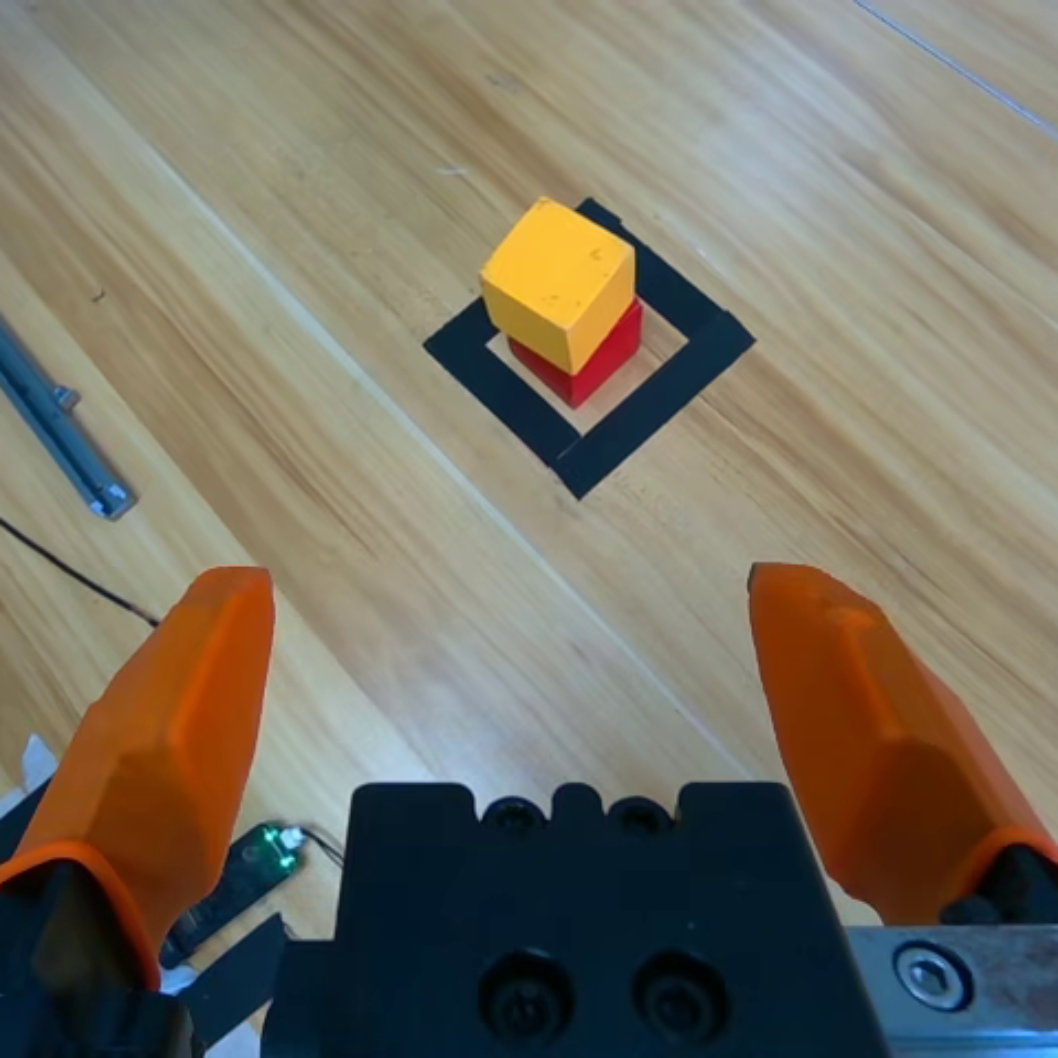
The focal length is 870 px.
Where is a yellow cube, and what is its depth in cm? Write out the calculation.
Pixel: (558, 281)
Opposite edges: (516, 341), (599, 227)
Span in the image = √((599 - 516)² + (341 - 227)²) = 141 px
Actual span ≈ 5.2 cm
Depth = focal length × actual span / span in the image = 870 × 5.2 / 141 = 32.1 cm
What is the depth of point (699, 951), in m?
0.07
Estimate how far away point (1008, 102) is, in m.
0.37
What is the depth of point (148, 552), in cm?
38.5
